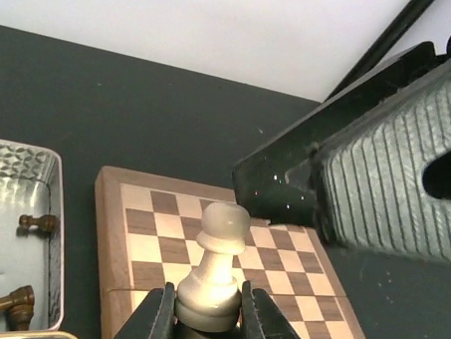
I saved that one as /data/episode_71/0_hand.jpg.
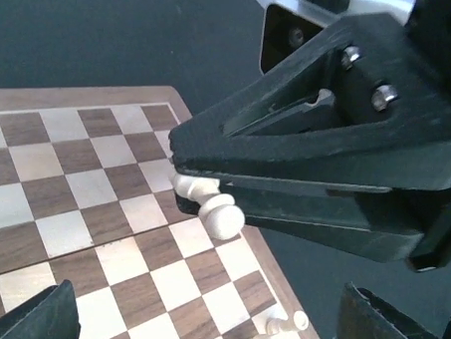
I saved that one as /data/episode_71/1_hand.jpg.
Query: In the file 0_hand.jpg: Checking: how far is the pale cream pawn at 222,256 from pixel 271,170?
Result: about 1.3 in
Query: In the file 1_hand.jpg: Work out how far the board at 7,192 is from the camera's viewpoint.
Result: about 9.7 in
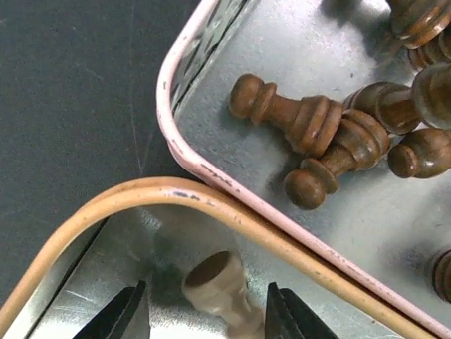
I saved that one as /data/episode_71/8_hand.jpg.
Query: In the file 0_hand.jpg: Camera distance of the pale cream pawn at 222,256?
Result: about 3.4 in
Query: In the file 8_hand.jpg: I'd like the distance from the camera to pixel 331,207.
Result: about 4.5 in
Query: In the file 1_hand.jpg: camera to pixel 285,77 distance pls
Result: about 5.1 in
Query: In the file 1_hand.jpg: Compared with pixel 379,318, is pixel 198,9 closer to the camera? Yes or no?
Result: no
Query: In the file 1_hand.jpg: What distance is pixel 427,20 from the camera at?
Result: about 4.8 in
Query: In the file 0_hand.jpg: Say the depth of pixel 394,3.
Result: about 33.5 in
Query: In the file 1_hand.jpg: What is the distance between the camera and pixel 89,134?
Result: about 12.1 in
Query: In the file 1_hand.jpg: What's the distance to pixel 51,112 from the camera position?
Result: about 11.8 in
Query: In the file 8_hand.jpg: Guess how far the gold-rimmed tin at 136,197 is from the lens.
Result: about 2.2 in
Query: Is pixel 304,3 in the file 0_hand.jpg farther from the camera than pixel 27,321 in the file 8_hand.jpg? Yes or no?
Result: yes
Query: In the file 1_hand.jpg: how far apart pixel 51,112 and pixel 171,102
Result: about 4.7 in
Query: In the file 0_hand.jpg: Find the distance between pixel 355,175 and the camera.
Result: about 2.4 in
